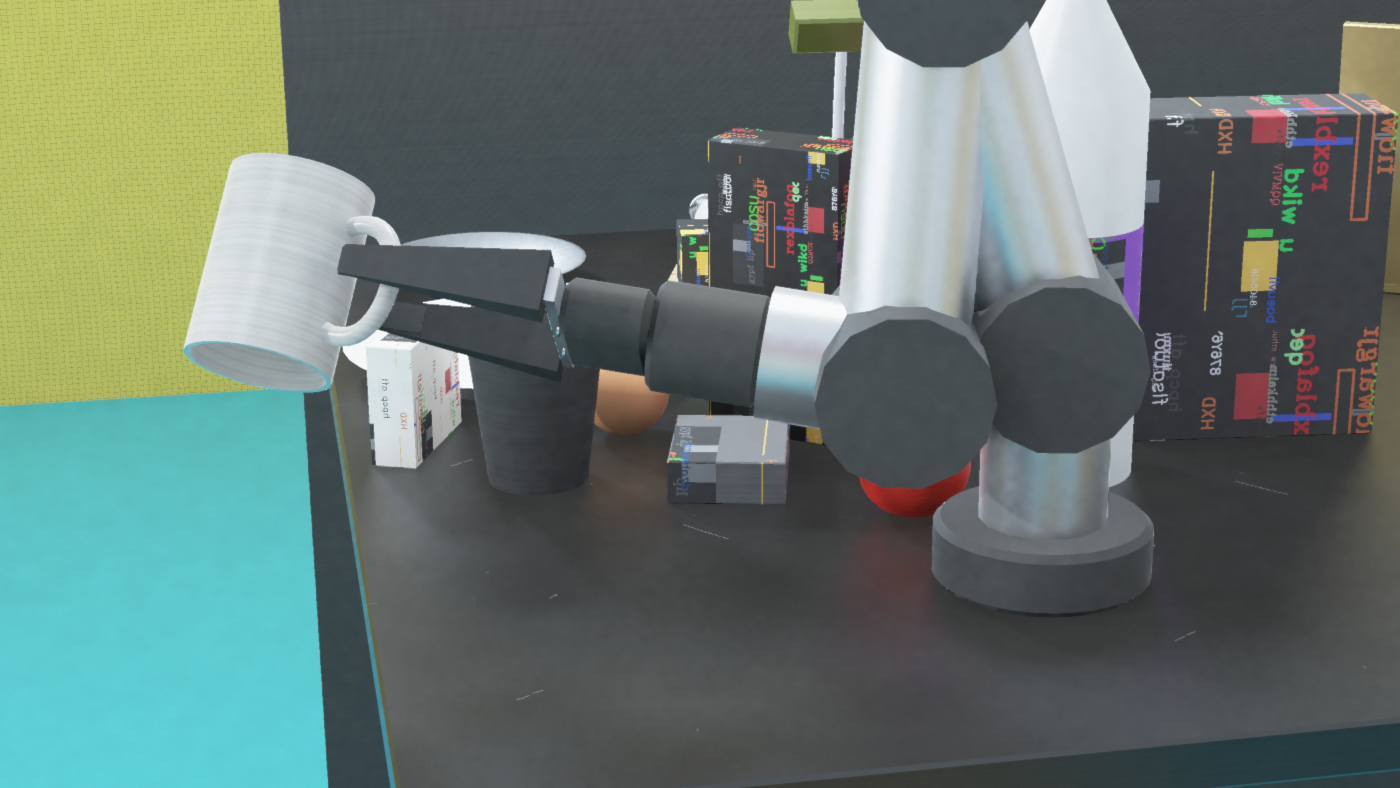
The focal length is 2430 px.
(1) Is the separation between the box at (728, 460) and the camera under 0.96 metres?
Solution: Nope.
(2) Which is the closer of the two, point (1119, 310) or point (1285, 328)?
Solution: Point (1119, 310).
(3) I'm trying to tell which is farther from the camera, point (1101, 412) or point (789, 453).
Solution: Point (789, 453).
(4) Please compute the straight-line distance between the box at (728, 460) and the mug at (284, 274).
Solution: 0.31 metres.
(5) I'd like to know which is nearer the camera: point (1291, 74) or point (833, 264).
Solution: Point (833, 264).
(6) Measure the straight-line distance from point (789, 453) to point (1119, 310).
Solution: 0.33 metres.
